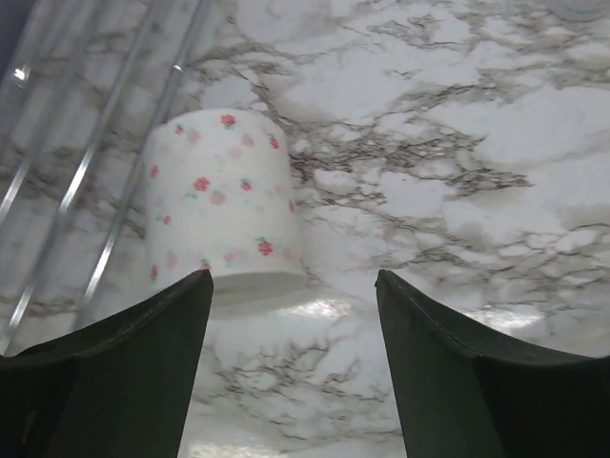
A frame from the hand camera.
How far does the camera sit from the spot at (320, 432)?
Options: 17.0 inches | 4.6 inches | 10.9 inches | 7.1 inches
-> 10.9 inches
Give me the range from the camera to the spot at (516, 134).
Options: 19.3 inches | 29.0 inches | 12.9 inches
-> 12.9 inches
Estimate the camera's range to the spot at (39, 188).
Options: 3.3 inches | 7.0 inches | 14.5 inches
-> 14.5 inches
